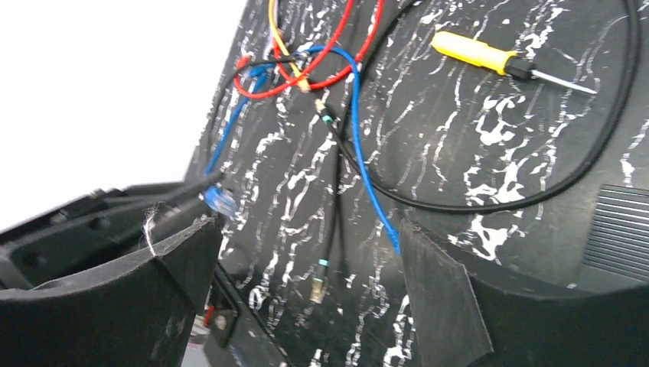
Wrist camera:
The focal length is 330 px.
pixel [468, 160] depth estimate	11.2 inches
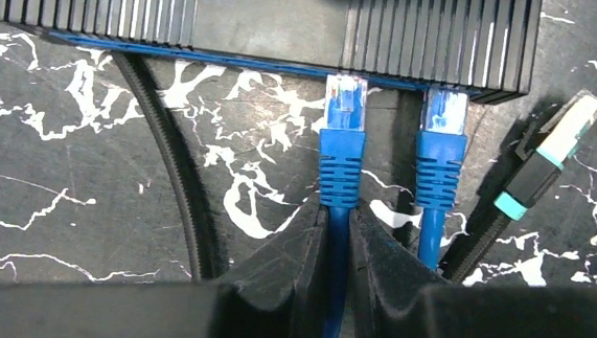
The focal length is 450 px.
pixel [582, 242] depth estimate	5.7 inches
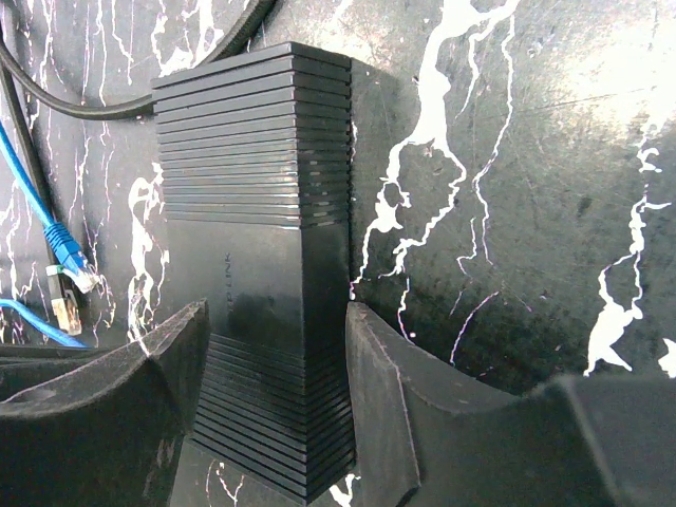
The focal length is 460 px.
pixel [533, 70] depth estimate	4.5 inches
